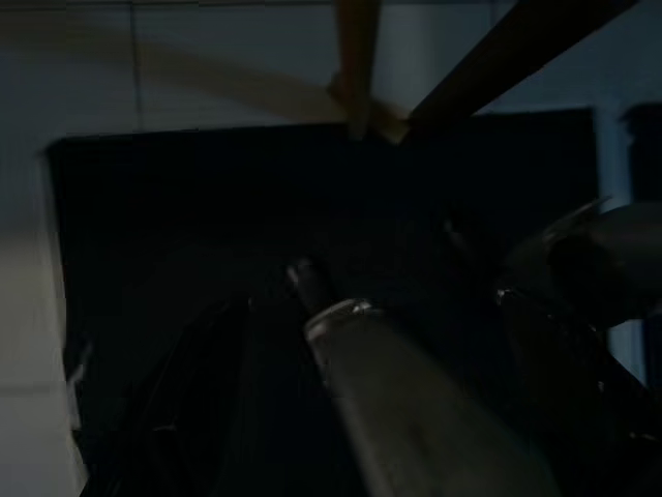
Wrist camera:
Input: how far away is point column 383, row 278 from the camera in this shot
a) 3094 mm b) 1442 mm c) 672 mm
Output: c) 672 mm
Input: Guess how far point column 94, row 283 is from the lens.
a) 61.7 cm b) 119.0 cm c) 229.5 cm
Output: a) 61.7 cm
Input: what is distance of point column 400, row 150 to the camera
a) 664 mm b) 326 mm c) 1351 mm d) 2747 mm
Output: a) 664 mm
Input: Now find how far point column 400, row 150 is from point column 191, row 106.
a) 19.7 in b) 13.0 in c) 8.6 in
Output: b) 13.0 in
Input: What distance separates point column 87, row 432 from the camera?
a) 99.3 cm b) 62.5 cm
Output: b) 62.5 cm
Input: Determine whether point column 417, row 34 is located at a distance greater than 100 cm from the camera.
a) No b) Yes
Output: a) No
